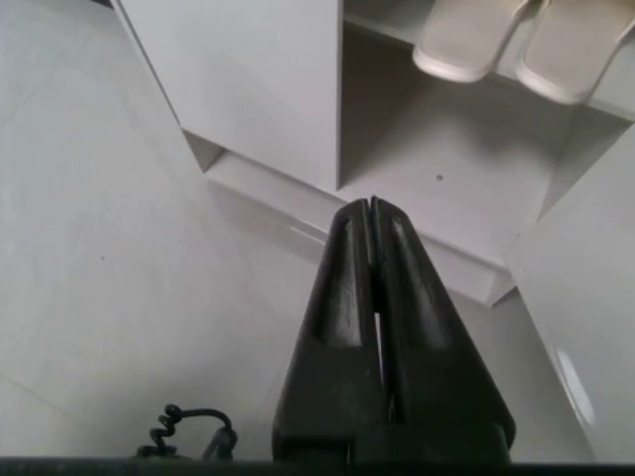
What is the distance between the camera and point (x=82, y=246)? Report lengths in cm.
83.1 cm
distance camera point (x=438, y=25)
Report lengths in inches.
17.1 in
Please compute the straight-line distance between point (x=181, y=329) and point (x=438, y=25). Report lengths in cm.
60.5 cm
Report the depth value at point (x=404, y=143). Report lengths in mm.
686 mm
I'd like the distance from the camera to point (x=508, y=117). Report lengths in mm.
686 mm
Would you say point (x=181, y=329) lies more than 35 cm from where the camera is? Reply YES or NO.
YES
